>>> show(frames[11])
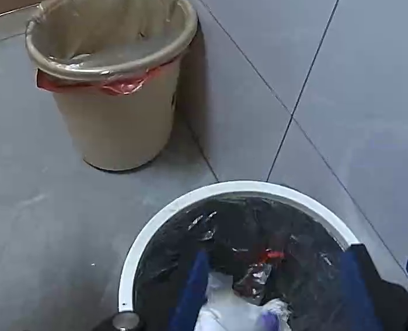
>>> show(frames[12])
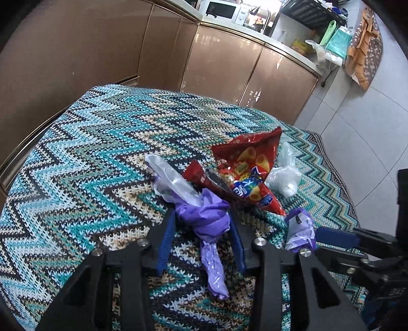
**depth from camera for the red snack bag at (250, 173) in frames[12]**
5.1 inches

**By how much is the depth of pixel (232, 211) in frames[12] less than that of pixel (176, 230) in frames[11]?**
9.8 inches

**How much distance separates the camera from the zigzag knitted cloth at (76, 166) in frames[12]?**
4.9 inches

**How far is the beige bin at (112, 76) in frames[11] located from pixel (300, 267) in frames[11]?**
13.2 inches

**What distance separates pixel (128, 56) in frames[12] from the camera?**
14.3 inches

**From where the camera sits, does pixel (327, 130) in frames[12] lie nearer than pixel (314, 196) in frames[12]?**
no

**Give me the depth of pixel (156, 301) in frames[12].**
3.0 inches

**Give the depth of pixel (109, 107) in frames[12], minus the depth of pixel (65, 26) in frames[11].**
-14.6 inches

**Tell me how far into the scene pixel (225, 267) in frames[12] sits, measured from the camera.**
4.2 inches

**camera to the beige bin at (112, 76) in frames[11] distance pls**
17.6 inches

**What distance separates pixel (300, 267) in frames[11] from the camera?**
15.9 inches

